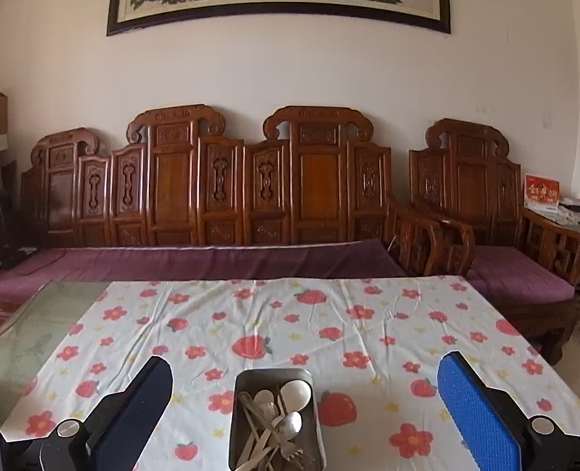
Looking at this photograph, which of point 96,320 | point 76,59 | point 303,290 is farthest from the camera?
point 76,59

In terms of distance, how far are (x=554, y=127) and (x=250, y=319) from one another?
6.802ft

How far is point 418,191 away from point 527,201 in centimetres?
72.0

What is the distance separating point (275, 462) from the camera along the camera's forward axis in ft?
1.235

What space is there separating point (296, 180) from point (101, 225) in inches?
40.34

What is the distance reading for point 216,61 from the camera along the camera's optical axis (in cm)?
144.4

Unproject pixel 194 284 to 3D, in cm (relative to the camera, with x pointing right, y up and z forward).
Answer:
(-26.9, -13.6, 90.3)

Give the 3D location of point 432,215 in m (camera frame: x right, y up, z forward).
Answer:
(0.570, 0.089, 1.252)

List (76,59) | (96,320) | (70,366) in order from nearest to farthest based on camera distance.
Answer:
(70,366), (96,320), (76,59)

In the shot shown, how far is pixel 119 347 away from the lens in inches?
24.25

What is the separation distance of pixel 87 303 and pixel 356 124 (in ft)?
4.378

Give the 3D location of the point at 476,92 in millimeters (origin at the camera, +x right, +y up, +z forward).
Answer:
(984, 797, 1466)

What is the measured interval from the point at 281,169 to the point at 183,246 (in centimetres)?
58.2

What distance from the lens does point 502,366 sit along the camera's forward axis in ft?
1.761

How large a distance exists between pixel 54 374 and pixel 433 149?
172.6cm

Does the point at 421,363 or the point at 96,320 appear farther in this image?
the point at 96,320

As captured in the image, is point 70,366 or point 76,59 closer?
point 70,366

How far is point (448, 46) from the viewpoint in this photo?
1.400 meters

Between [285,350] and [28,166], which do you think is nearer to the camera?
[285,350]

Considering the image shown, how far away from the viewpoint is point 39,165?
4.911ft

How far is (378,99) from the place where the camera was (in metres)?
1.502

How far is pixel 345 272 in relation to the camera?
122.2 centimetres

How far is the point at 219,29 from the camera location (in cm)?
139.3
